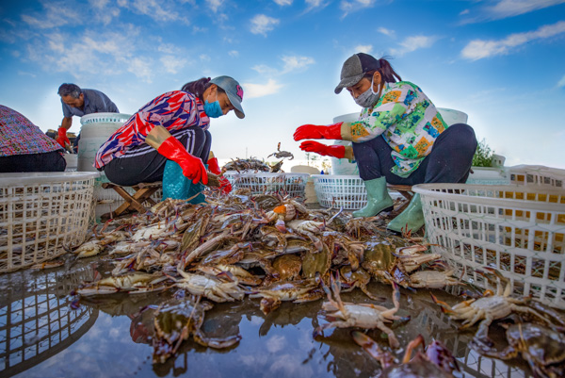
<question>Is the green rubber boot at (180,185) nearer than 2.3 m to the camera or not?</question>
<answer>Yes.</answer>
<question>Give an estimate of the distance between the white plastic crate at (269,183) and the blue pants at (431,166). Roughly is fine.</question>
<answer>1.1 m.</answer>
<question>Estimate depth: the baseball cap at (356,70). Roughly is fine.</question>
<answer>1.6 m.</answer>
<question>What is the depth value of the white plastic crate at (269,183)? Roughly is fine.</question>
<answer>2.3 m.</answer>
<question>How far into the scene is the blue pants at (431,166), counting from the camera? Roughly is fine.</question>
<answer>1.5 m.</answer>
